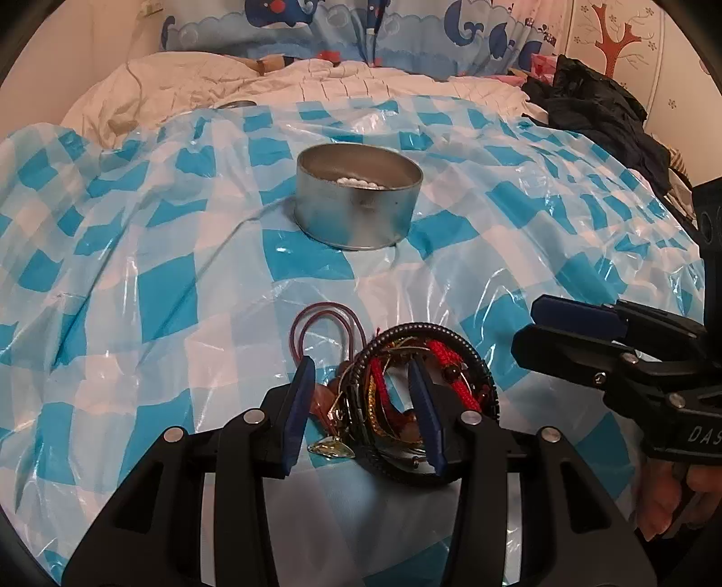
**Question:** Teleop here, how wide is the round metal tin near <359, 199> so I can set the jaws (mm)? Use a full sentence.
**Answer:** The round metal tin near <359, 199> is roughly 88 mm across.

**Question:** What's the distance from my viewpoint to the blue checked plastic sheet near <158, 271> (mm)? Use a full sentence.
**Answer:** From where the picture was taken, the blue checked plastic sheet near <158, 271> is about 164 mm away.

